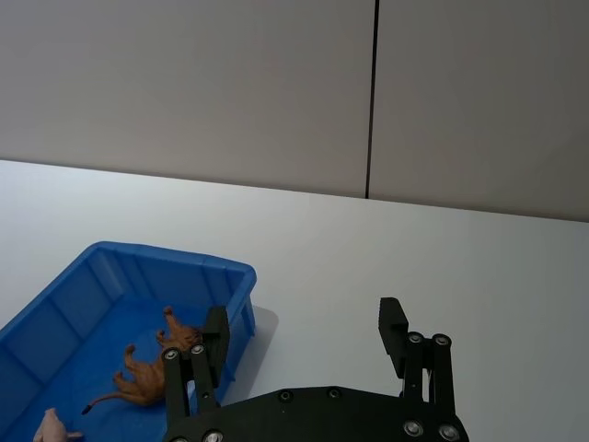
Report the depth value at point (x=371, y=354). 0.321 meters
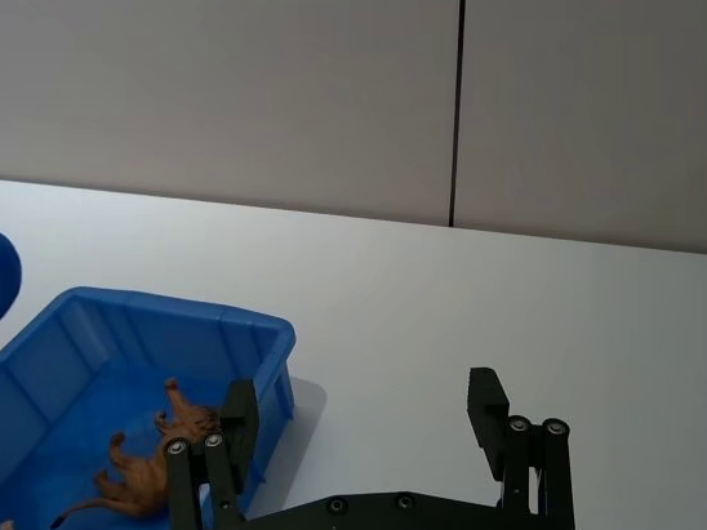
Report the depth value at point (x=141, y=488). 0.289 meters
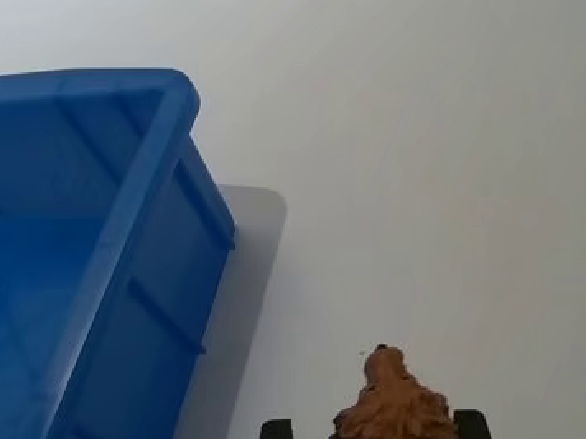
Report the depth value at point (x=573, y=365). 0.200 meters
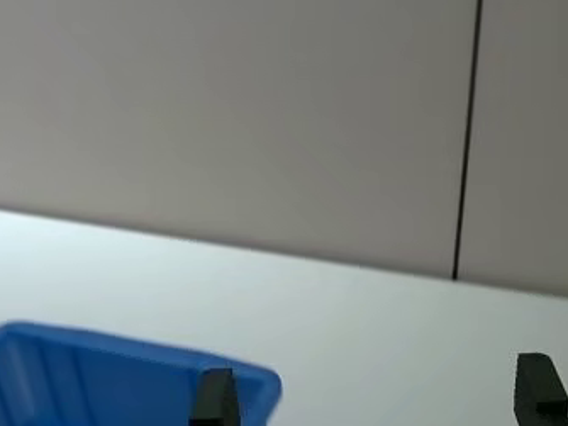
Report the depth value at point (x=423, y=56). 0.485 meters
